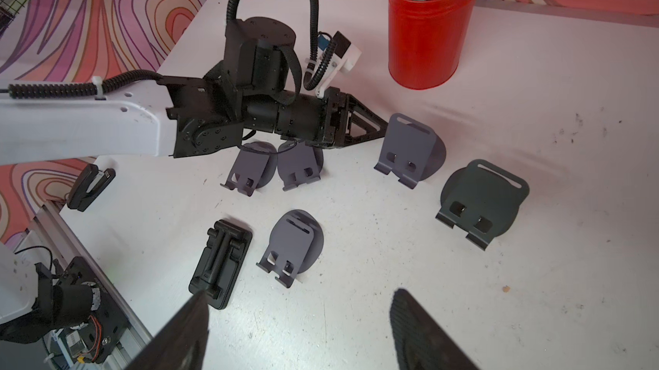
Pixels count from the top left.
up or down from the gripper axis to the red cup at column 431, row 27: up
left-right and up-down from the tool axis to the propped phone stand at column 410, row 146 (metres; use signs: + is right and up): 0.135, -0.047
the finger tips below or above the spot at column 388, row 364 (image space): above
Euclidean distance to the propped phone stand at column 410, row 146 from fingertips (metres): 0.278
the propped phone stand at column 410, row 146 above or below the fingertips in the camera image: above
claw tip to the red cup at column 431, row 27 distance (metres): 0.340
